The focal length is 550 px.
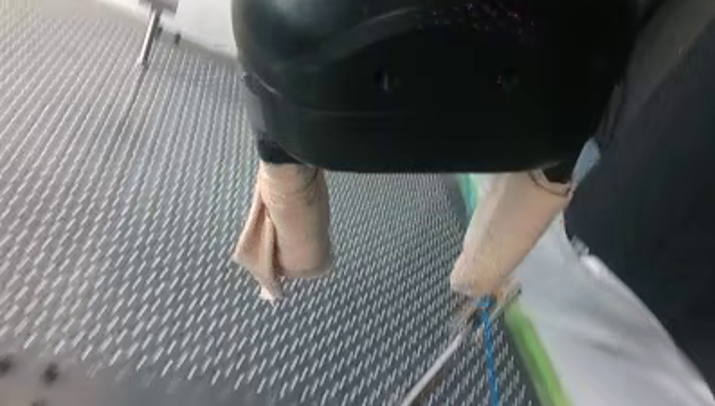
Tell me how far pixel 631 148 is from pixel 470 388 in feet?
2.253

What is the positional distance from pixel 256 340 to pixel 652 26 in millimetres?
1311

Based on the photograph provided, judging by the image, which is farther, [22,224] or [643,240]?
[643,240]

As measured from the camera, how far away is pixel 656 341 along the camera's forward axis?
2.927 feet

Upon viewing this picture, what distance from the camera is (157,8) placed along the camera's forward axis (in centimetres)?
72.1

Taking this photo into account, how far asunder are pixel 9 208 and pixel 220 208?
204 millimetres

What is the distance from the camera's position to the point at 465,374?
23.71 inches

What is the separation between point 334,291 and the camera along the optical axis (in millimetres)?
610

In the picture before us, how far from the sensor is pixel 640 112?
1.043 m

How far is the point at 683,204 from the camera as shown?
975mm

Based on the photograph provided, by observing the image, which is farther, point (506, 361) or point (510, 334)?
point (510, 334)

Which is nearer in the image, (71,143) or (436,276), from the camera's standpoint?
(71,143)

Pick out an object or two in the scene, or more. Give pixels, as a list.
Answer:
- blue cable (487, 350)

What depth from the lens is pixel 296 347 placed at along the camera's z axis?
0.522 metres

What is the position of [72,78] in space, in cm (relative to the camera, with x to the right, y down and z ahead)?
(-35.2, -15.4, 69.6)

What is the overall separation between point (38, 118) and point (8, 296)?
25.4cm

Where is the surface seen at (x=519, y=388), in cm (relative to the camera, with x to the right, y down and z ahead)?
(18.9, 21.6, 62.7)

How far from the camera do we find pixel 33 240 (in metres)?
0.480
